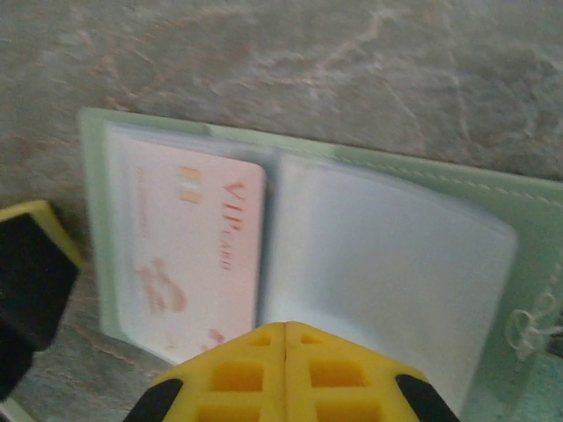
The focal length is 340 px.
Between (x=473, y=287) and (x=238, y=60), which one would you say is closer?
(x=473, y=287)

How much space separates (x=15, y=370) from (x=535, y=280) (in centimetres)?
18.3

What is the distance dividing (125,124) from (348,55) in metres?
0.091

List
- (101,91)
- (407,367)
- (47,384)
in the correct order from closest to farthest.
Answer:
1. (407,367)
2. (101,91)
3. (47,384)

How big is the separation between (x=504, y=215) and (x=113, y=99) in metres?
0.138

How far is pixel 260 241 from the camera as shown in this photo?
3.91 inches

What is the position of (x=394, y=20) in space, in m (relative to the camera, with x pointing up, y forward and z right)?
(0.045, 0.083, 0.027)

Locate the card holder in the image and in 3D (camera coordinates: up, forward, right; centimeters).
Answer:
(396,255), at (-1.2, 8.4, 2.7)

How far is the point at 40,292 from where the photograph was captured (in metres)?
0.142

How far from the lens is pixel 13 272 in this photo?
133 mm

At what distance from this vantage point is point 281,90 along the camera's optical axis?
0.101m

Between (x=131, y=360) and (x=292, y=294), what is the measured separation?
0.121m

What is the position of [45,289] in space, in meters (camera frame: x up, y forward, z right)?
(-0.035, 0.144, -0.102)

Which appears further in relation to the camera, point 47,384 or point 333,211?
point 47,384

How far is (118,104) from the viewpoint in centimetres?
13.4

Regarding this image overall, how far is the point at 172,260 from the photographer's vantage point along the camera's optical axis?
0.117 metres

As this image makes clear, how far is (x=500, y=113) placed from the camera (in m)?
0.077

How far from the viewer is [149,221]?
0.118 m
